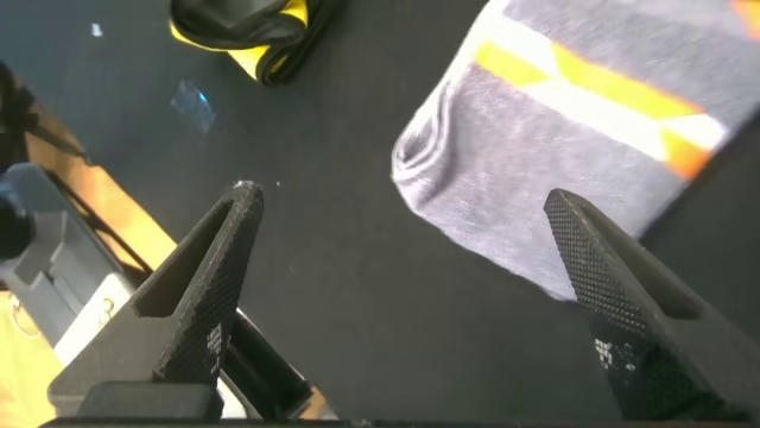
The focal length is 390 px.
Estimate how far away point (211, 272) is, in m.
0.089
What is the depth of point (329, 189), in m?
0.358
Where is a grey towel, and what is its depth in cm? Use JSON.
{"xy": [589, 100], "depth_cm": 23.5}
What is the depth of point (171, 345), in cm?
7.1
